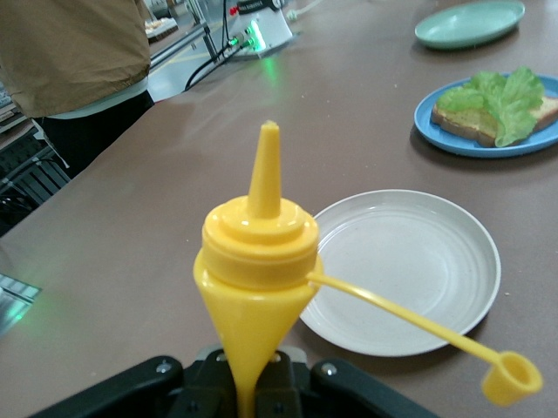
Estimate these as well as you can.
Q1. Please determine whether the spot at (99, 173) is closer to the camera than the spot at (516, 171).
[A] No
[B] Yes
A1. A

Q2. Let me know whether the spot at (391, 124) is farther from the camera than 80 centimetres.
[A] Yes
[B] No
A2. B

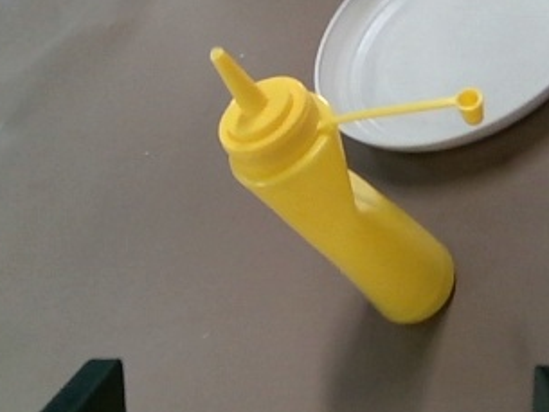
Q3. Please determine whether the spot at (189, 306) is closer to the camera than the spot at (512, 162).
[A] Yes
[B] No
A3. B

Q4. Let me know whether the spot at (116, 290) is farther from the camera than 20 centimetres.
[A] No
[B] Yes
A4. B

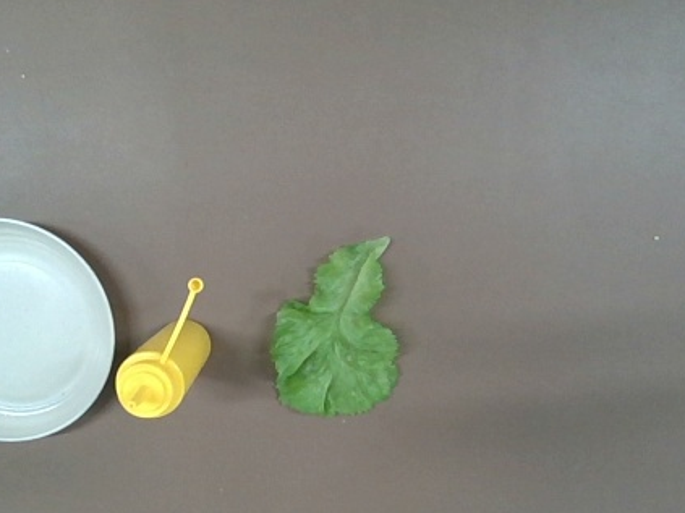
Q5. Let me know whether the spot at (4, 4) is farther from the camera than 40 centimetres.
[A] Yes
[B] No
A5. A

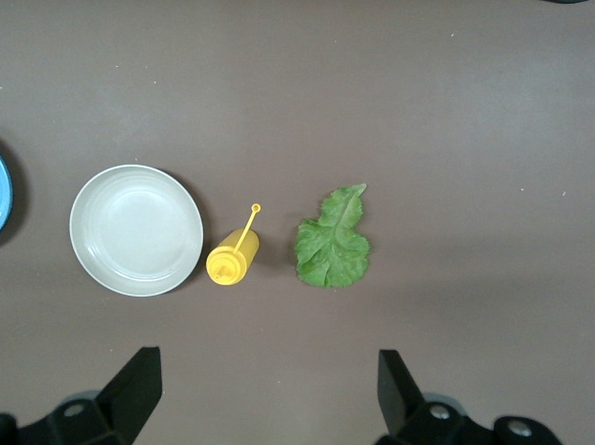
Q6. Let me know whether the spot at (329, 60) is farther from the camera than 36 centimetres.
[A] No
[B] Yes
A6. B

